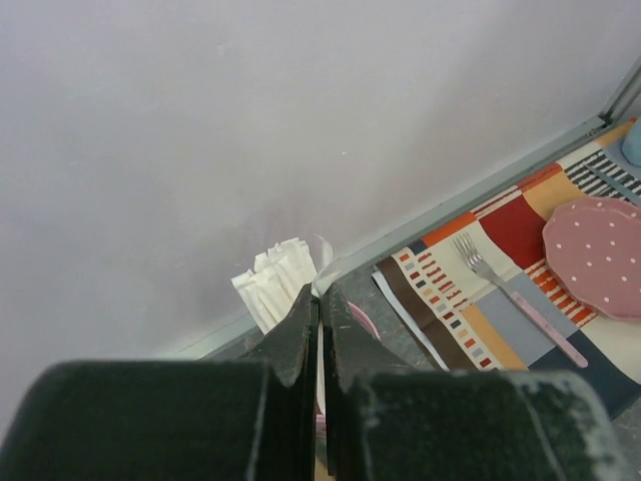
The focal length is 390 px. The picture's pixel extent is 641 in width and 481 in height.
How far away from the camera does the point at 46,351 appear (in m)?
0.37

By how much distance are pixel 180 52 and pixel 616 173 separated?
0.68 meters

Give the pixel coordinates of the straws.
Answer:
(276, 281)

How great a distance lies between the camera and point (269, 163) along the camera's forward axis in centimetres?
35.5

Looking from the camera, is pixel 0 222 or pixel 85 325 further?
pixel 85 325

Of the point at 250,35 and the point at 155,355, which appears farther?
the point at 155,355

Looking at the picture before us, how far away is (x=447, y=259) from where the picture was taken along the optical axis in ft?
1.81

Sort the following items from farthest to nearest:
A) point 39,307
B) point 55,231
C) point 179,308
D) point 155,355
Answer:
1. point 155,355
2. point 179,308
3. point 39,307
4. point 55,231

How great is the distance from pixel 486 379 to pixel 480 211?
0.59 metres

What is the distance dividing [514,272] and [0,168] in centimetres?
55.5

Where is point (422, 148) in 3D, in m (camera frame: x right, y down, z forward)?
(0.117, -0.114, 0.479)

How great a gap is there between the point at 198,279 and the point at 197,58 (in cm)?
23.9

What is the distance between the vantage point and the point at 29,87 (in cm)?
21.1

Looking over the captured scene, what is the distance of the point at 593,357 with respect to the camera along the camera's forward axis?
1.563 feet

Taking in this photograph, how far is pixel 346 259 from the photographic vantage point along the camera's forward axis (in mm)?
572

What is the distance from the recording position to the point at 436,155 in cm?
51.0

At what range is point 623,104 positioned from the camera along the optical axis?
2.294 feet

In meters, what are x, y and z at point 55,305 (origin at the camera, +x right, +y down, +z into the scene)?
(-0.233, 0.054, 0.334)
